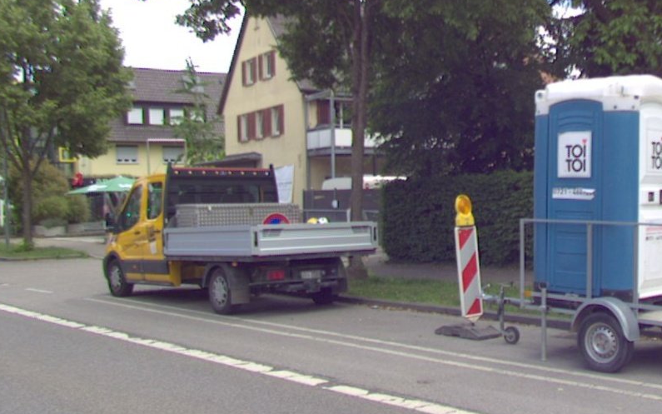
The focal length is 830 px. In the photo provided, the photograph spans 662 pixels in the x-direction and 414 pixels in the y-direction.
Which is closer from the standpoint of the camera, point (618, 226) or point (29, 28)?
point (618, 226)

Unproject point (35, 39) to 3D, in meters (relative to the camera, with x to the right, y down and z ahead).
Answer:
(-9.50, -5.32, 29.02)

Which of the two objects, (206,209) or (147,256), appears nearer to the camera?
(206,209)

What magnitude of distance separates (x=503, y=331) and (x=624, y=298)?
2681 mm

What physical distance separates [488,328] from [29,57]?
77.4 feet

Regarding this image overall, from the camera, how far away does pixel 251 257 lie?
11525 millimetres

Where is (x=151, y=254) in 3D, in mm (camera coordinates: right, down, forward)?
(-2907, 768, 14438)

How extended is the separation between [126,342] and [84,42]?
21.1 meters

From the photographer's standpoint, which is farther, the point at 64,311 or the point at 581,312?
the point at 64,311

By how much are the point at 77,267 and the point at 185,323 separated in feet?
51.6

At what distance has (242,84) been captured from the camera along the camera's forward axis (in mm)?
43571

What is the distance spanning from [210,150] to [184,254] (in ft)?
153

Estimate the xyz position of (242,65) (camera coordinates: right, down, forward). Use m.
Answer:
(-4.34, -7.00, 43.56)

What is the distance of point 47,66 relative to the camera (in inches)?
1160

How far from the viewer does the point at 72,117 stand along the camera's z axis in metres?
29.7

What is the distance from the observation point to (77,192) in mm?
49810

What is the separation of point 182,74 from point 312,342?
51.3 m

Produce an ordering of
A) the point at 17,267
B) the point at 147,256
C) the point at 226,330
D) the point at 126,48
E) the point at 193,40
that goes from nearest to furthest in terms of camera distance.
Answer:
the point at 226,330 → the point at 147,256 → the point at 193,40 → the point at 17,267 → the point at 126,48

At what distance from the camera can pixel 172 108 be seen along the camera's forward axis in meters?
64.7

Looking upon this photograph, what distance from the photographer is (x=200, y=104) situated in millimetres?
68025

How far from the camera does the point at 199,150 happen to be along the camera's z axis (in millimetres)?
59316

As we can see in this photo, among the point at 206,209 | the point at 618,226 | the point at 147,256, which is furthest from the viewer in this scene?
the point at 147,256

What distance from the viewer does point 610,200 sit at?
756cm
